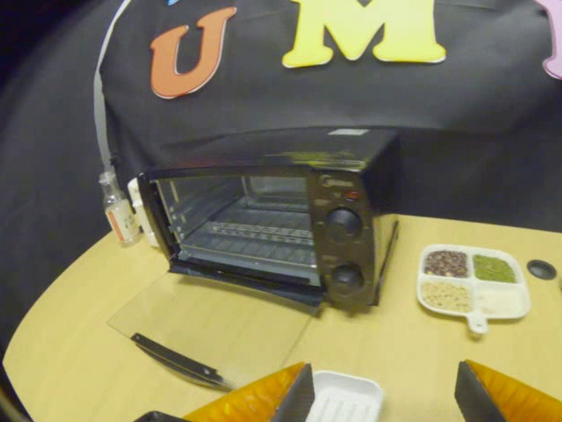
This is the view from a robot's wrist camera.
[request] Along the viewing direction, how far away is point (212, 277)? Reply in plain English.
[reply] From the look of it, point (212, 277) is 423 mm from the camera.
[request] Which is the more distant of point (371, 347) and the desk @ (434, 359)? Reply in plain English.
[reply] Looking at point (371, 347) and the desk @ (434, 359), the one further back is point (371, 347).
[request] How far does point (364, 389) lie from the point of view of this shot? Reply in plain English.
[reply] From the viewpoint of this photo, point (364, 389) is 203 mm away.
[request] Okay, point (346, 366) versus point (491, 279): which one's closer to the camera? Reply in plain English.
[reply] Depth-wise, of point (346, 366) and point (491, 279), the nearer is point (346, 366).
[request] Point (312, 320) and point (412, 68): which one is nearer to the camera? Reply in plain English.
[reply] Measured from the camera, the closer of point (312, 320) and point (412, 68) is point (312, 320).
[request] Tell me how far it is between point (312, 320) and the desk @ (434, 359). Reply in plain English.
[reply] The distance separating point (312, 320) and the desk @ (434, 359) is roughly 159 mm.
